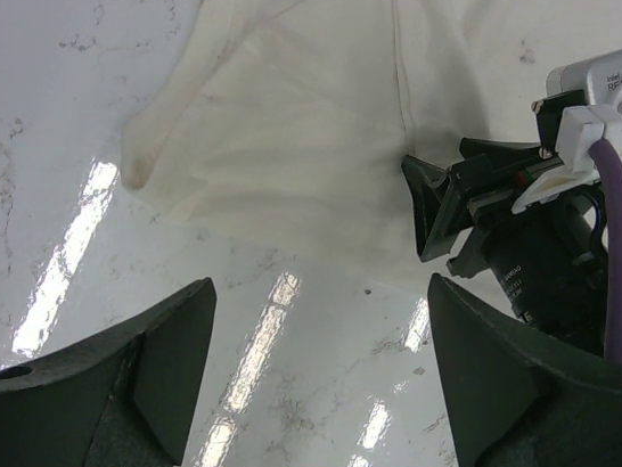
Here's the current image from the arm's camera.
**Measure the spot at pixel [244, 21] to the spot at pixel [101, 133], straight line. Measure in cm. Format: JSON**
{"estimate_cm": 11.6}

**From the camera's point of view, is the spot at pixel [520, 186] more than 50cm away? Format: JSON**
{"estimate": false}

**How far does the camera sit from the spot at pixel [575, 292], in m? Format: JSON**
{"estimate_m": 0.207}

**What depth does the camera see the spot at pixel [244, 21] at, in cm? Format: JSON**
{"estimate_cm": 29.2}

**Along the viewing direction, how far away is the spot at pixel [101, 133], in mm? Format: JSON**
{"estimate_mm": 274}

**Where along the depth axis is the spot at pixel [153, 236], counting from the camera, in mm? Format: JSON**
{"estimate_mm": 290}

